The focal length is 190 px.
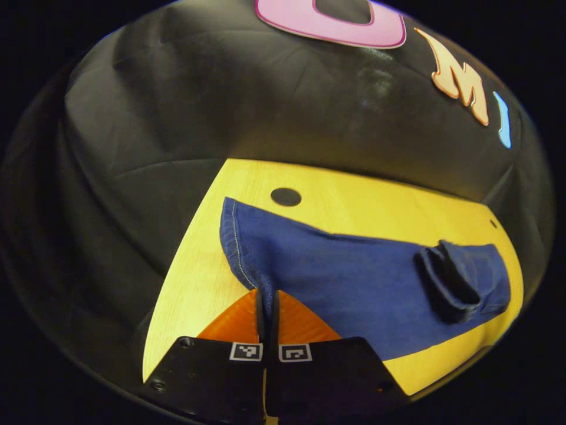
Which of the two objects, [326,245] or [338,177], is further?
[338,177]

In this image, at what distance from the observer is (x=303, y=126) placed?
0.334m

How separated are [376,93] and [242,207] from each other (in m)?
0.341

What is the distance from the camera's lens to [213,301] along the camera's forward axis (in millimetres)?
165

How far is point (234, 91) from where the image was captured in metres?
0.276

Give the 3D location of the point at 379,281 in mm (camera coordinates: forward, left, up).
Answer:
(199, -123, -97)

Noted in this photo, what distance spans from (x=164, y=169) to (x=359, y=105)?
45.9 centimetres

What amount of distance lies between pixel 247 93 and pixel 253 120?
6.4cm

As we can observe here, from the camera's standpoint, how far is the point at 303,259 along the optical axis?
0.710 ft

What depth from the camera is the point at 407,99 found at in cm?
24.7

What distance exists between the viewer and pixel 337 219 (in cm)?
29.0

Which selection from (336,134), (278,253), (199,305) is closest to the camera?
(199,305)

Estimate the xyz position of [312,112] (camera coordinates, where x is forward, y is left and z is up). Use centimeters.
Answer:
(30.8, -5.8, 21.4)

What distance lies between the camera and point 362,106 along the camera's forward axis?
11.14 inches

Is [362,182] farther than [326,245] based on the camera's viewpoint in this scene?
Yes

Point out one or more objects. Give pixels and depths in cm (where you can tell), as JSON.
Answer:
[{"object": "waist", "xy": [455, 277]}, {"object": "jeans", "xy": [354, 283], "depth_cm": 19.6}, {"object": "cuffs", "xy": [243, 260]}]

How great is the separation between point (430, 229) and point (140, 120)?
687mm

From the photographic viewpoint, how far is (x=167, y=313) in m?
0.142
